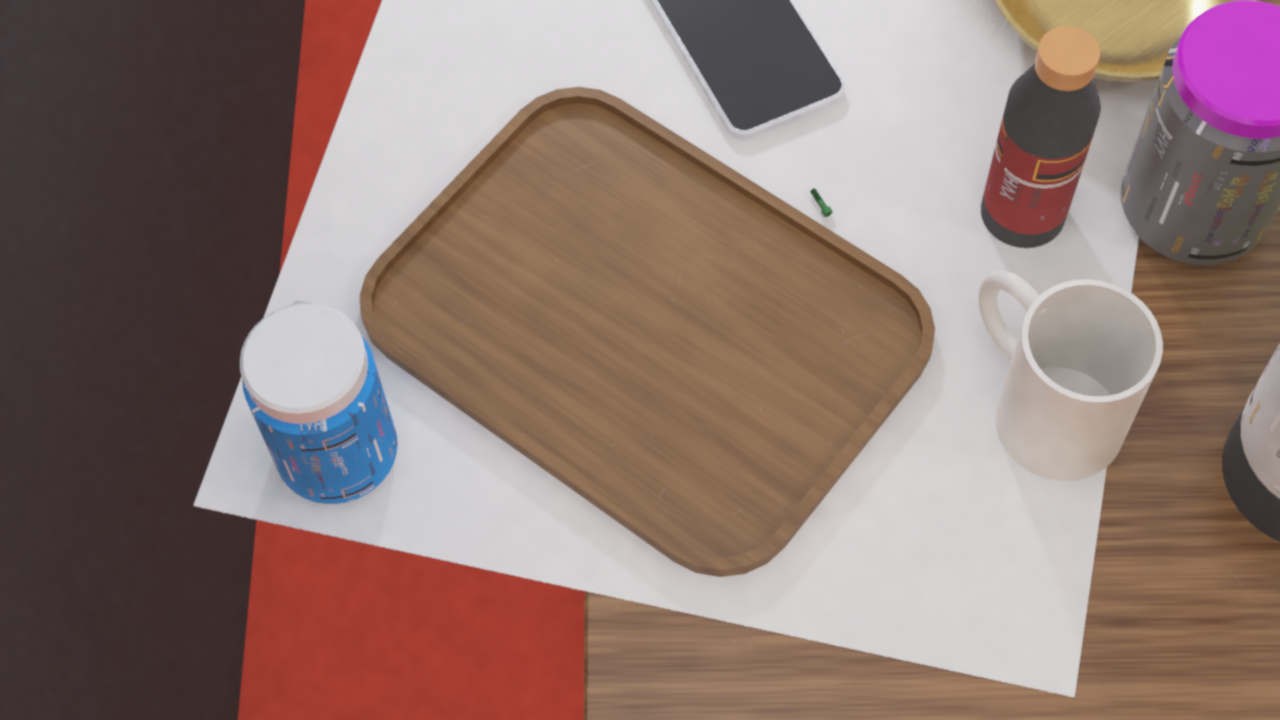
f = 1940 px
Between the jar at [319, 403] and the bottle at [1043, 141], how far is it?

38.8 centimeters

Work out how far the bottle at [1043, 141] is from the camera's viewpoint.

98.9 centimeters

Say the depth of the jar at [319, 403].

92.1 centimeters

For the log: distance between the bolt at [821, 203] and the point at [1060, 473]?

20.6 centimeters

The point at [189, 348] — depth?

161.8 centimeters

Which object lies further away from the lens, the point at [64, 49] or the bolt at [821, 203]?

The point at [64, 49]

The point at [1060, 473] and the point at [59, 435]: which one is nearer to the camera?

The point at [1060, 473]

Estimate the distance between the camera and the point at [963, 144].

111.3 centimeters

